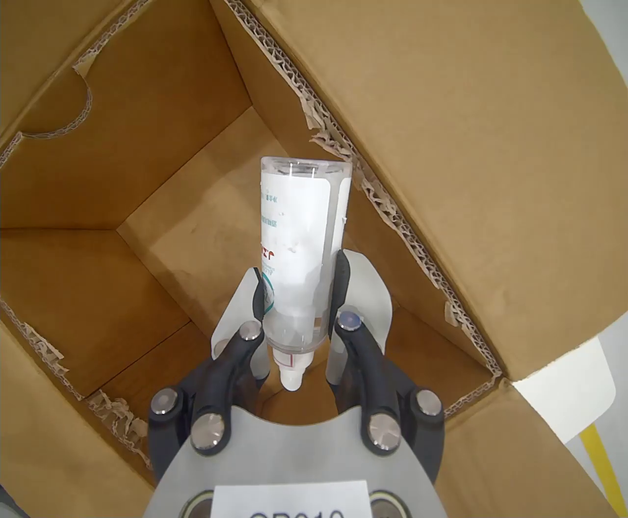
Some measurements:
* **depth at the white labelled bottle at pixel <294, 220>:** 9.1 centimetres.
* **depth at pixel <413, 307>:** 22.4 centimetres.
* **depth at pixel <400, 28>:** 10.3 centimetres.
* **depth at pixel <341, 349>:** 8.5 centimetres.
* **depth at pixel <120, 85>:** 13.8 centimetres.
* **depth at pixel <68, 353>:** 15.2 centimetres.
